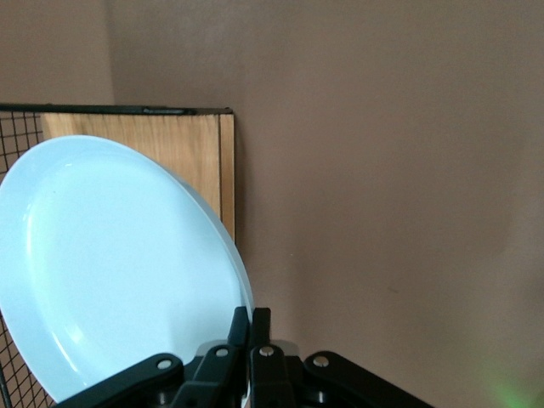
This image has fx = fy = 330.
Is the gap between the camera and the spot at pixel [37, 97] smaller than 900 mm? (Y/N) Y.
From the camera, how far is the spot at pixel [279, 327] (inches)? The spot at pixel [279, 327] is at a depth of 21.0 in.
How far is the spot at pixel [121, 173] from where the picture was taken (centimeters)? Along the camera's viewing axis, the spot at pixel [121, 173] is 16.4 cm out.
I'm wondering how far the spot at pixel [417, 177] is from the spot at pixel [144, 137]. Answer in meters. The estimated distance from the spot at pixel [417, 177] to the spot at pixel [144, 137] is 0.364 m.
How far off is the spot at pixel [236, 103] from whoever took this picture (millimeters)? From where the picture was taken, the spot at pixel [236, 103] is about 433 mm away.
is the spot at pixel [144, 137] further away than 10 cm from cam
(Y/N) Y.
